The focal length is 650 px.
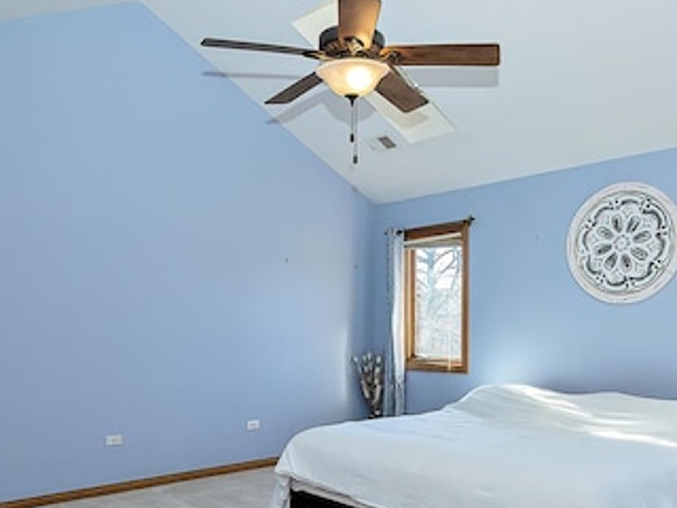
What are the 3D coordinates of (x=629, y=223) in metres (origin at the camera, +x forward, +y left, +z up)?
(4.66, -2.11, 0.21)

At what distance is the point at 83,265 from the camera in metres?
4.94

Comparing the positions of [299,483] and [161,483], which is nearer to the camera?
[299,483]

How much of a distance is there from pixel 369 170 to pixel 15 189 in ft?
9.82

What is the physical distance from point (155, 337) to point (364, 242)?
2.40 metres

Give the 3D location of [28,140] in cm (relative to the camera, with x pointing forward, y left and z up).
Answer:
(478, 212, 75)

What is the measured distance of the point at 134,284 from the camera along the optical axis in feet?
16.9

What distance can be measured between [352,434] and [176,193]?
2639mm

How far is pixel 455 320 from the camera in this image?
5995 millimetres

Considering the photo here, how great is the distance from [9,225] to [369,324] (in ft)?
11.1

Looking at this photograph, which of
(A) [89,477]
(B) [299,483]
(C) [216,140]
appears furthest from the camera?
(C) [216,140]

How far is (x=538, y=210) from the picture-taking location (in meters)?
5.30

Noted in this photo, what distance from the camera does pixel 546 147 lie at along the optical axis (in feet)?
16.5

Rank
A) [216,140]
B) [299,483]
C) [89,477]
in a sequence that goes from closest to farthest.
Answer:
[299,483], [89,477], [216,140]

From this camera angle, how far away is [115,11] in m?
5.22

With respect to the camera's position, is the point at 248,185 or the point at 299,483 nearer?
the point at 299,483

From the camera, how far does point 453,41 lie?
4.38m

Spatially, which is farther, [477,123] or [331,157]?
[331,157]

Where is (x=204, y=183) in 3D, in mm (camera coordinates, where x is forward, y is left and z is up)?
(5614, 1100, 559)

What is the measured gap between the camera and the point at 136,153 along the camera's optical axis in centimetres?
527

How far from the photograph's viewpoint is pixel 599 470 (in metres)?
2.85

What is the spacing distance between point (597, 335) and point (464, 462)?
2.17 meters

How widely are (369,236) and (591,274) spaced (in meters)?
2.52
